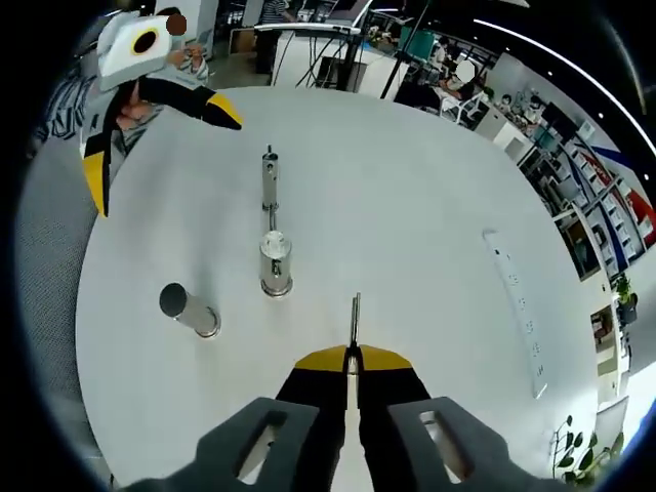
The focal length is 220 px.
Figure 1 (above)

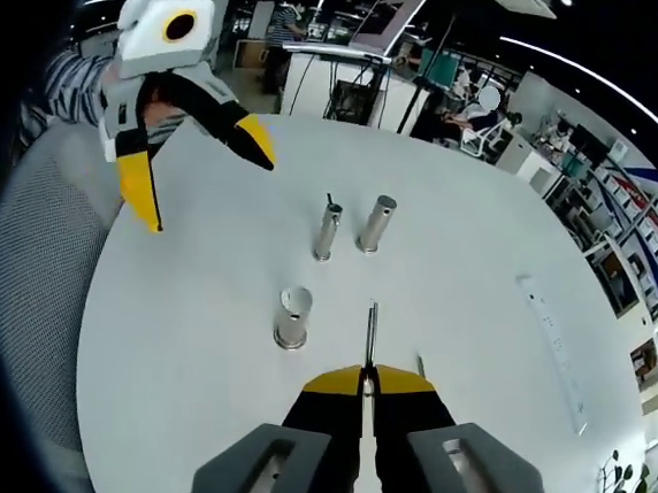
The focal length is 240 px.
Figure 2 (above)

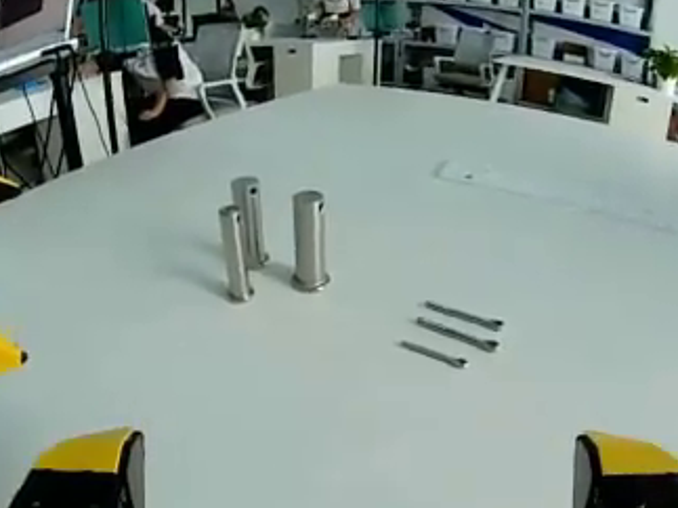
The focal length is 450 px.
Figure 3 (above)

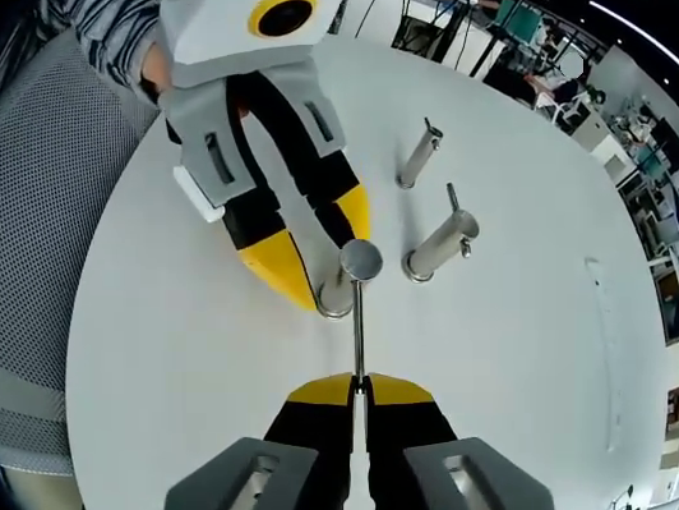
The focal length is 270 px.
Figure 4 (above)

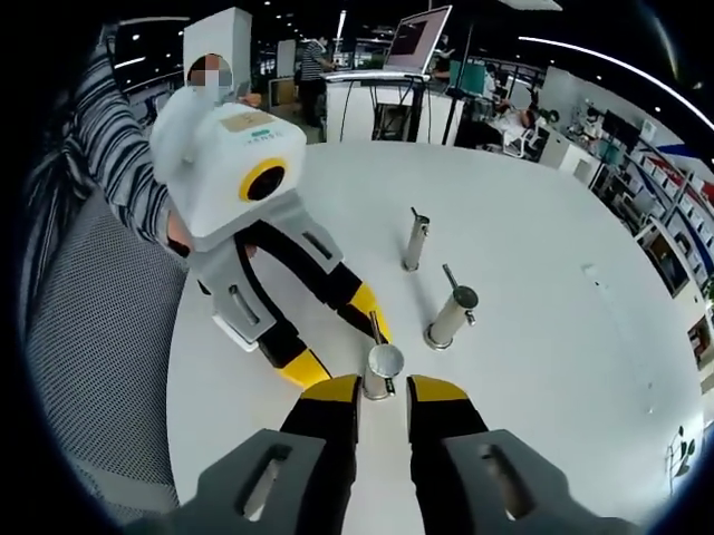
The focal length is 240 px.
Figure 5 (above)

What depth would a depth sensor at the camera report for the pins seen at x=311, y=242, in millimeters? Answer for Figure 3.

283

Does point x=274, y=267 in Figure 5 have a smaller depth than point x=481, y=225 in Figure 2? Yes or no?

Yes

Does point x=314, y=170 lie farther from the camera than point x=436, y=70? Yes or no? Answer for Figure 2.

No

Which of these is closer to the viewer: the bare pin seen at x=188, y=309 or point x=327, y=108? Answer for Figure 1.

bare pin seen at x=188, y=309

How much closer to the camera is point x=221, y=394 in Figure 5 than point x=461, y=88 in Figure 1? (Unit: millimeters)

1341

